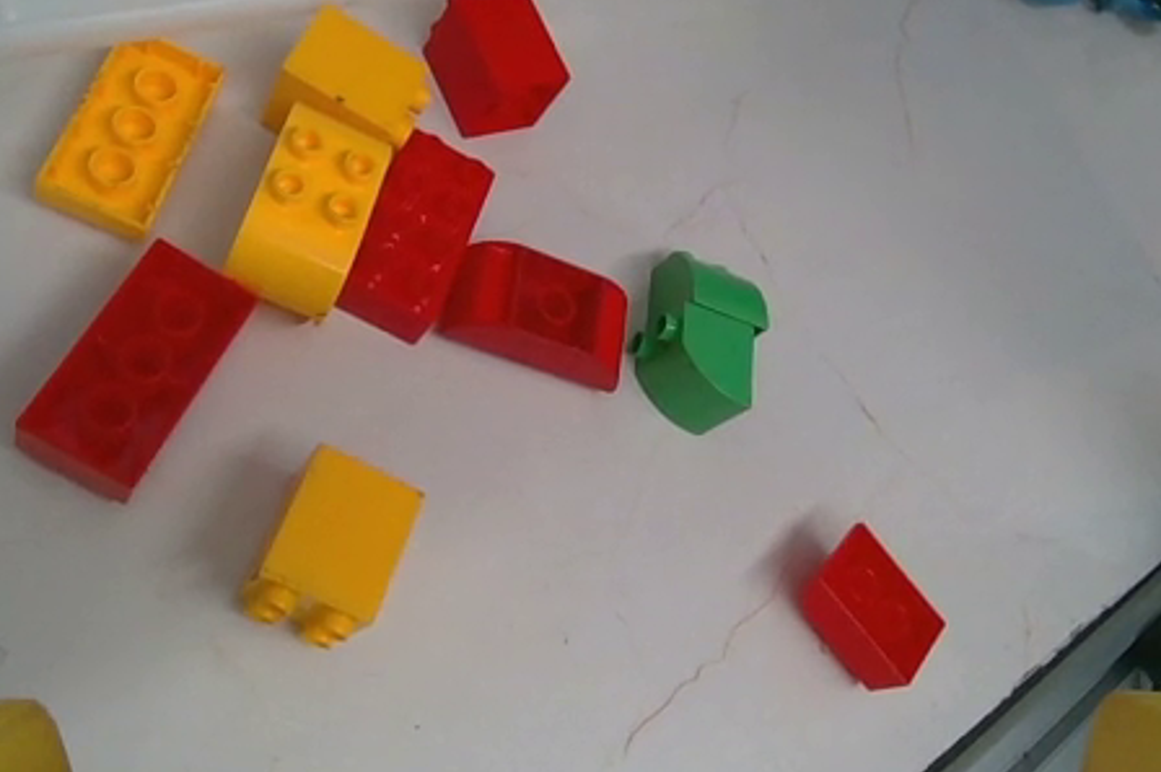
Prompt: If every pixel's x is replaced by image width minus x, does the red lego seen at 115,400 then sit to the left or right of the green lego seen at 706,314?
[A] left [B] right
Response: B

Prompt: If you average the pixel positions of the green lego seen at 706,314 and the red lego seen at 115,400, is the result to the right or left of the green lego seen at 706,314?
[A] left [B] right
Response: A

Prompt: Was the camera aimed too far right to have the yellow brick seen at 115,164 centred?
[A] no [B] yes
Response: B

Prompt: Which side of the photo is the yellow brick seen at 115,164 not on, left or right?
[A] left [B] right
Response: B

